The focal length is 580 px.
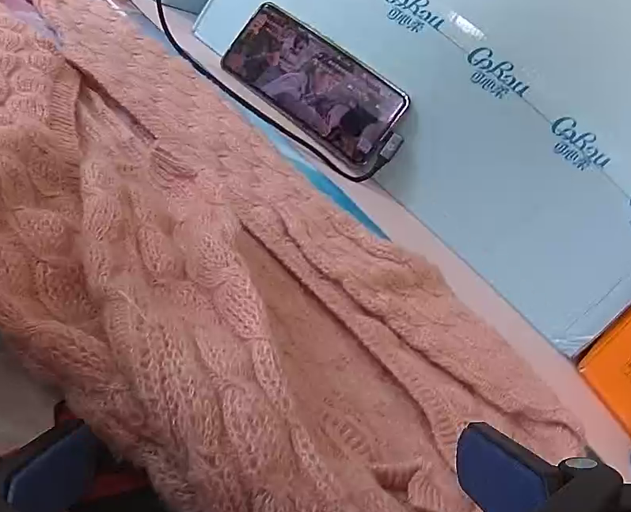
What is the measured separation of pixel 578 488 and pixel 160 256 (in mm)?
148

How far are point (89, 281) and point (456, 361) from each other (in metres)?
0.191

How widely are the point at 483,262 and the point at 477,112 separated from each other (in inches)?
4.91

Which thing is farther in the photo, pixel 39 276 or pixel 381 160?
pixel 381 160

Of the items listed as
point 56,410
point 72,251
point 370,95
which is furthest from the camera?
point 370,95

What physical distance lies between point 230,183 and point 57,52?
0.125 meters

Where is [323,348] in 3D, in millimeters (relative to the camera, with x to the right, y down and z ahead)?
(3, 38, 245)

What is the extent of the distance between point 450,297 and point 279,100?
0.247 metres

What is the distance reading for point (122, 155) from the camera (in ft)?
0.831

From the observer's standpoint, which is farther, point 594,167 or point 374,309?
point 594,167

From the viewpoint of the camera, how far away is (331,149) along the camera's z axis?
48.7 centimetres

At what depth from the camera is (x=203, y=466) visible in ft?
0.443

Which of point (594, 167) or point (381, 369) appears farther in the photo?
point (594, 167)

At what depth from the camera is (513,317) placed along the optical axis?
0.467 m

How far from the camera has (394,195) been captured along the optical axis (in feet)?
1.645

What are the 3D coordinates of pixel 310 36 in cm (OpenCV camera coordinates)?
(-0.2, -18.9, 48.5)

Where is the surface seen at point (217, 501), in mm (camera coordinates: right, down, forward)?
(-23, 60, 134)

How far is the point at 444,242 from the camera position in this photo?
0.496 m

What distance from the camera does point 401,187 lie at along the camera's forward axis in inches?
19.56

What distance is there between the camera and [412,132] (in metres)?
0.481

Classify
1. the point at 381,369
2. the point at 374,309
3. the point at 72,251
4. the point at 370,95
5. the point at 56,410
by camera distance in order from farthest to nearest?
the point at 370,95 > the point at 374,309 > the point at 381,369 > the point at 72,251 > the point at 56,410

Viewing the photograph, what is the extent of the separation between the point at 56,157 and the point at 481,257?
0.367 m

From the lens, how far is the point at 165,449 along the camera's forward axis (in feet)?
0.466
